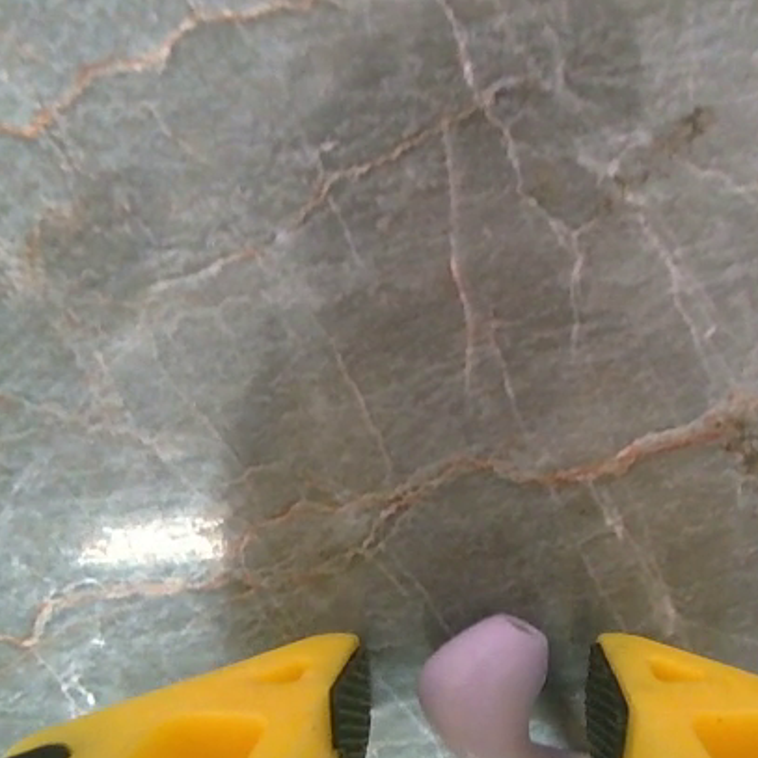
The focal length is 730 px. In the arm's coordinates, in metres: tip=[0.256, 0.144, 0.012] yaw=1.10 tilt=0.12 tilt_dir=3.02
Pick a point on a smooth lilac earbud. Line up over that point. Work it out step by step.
Smooth lilac earbud: pixel (488, 688)
Spot straight below the gripper: (479, 666)
Offset right in the picture: about 0.001 m
Offset up in the picture: about 0.004 m
Picture right, in the arm's axes = (cos(yaw), sin(yaw)) = (cos(1.10), sin(1.10)) = (0.454, 0.891)
Picture up, in the arm's axes = (-sin(yaw), cos(yaw)) = (-0.891, 0.454)
Move = offset right * picture right + offset up * picture up = 0.001 * (0.454, 0.891) + 0.004 * (-0.891, 0.454) = (-0.003, 0.003) m
Goal = tip + move = (0.256, 0.144) + (-0.003, 0.003) = (0.253, 0.147) m
Distance to move = sqrt((-0.003)^2 + 0.003^2) = 0.004 m
Lined up before the move (within 0.02 m)? 0.004 < 0.02, so yes
